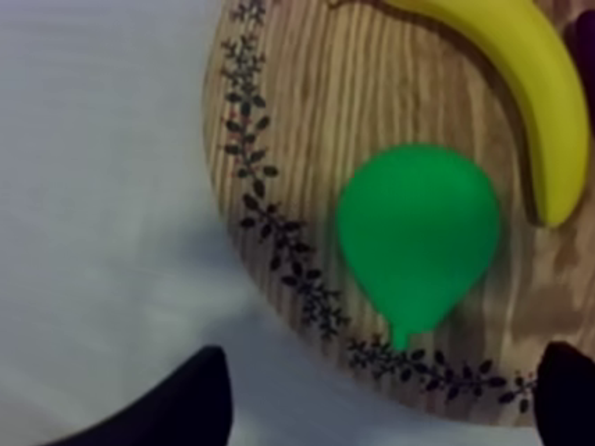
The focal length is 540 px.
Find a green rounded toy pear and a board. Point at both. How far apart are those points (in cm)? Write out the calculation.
Green rounded toy pear: pixel (417, 206), depth ≈ 20.6 cm
Board: pixel (342, 81), depth ≈ 24.9 cm
Gap across the image ≈ 7.4 cm
Depth gap = 24.9 - 20.6 = 4.3 cm
Total distance = √(gap across the image² + depth gap²) = √(7.4² + 4.3²) = 8.6 cm
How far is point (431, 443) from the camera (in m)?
0.288
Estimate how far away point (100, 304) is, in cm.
28.9
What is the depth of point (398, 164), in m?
0.206
